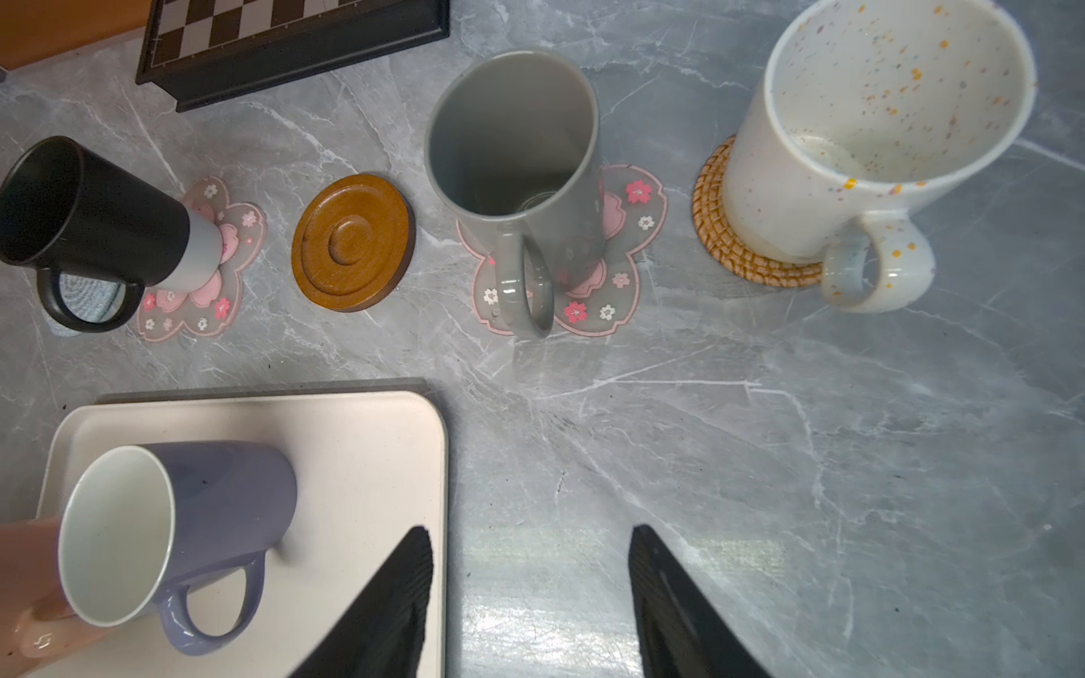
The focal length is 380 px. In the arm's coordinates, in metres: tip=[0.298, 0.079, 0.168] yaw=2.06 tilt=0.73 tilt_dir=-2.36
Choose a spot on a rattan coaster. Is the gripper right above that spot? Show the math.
Rattan coaster: pixel (758, 264)
Spot straight below the gripper: (587, 468)
Offset right in the image ~ 0.111 m
Offset up in the image ~ 0.117 m
Image right, in the arm's axes = (cos(yaw), sin(yaw)) = (cos(2.06), sin(2.06)) = (-0.470, 0.883)
Image up, in the arm's axes = (-sin(yaw), cos(yaw)) = (-0.883, -0.470)
Move = offset right * image right + offset up * image up = 0.111 * (-0.470, 0.883) + 0.117 * (-0.883, -0.470) = (-0.155, 0.043) m
New position = tip + move = (0.298, 0.079) + (-0.155, 0.043) = (0.143, 0.122) m
Length of the move = sqrt((-0.155)**2 + 0.043**2) = 0.161 m
Lined up (within 0.02 m)? 0.161 >= 0.02, so no
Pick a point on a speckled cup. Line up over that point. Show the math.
Speckled cup: pixel (880, 147)
Spot straight below the gripper: (587, 468)
Offset right in the image ~ 0.171 m
Offset up in the image ~ 0.165 m
Image right, in the arm's axes = (cos(yaw), sin(yaw)) = (cos(2.06), sin(2.06)) = (-0.470, 0.883)
Image up, in the arm's axes = (-sin(yaw), cos(yaw)) = (-0.883, -0.470)
Move = offset right * image right + offset up * image up = 0.171 * (-0.470, 0.883) + 0.165 * (-0.883, -0.470) = (-0.226, 0.073) m
New position = tip + move = (0.298, 0.079) + (-0.226, 0.073) = (0.072, 0.152) m
Length of the move = sqrt((-0.226)**2 + 0.073**2) = 0.237 m
Lined up to begin with (within 0.02 m)? 0.237 >= 0.02, so no
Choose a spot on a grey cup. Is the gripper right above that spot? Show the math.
Grey cup: pixel (516, 164)
Spot straight below the gripper: (587, 468)
Offset right in the image ~ -0.032 m
Offset up in the image ~ 0.174 m
Image right, in the arm's axes = (cos(yaw), sin(yaw)) = (cos(2.06), sin(2.06)) = (-0.470, 0.883)
Image up, in the arm's axes = (-sin(yaw), cos(yaw)) = (-0.883, -0.470)
Move = offset right * image right + offset up * image up = -0.032 * (-0.470, 0.883) + 0.174 * (-0.883, -0.470) = (-0.139, -0.110) m
New position = tip + move = (0.298, 0.079) + (-0.139, -0.110) = (0.159, -0.031) m
Length of the move = sqrt((-0.139)**2 + (-0.110)**2) = 0.177 m
Lined up (within 0.02 m)? 0.177 >= 0.02, so no
